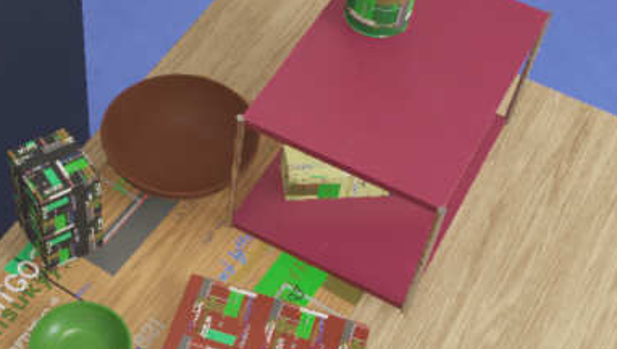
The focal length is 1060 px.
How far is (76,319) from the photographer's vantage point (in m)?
1.065

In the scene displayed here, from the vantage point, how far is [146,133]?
1.234m

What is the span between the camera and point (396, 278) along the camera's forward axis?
1.146m

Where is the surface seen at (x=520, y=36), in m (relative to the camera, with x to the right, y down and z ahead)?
(0.224, -0.146, 1.154)

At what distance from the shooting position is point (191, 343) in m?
1.054

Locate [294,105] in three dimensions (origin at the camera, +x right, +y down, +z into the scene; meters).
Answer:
(-0.014, -0.068, 1.054)

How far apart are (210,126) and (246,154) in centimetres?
7.0

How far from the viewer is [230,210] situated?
1.147m

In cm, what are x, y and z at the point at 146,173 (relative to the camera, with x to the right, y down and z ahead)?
(-18.5, -0.1, 119.9)

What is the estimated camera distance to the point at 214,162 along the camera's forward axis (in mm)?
1222

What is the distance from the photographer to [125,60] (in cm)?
243.3

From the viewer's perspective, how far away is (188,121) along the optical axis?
125.1 centimetres

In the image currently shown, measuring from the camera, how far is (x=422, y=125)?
1.058 meters
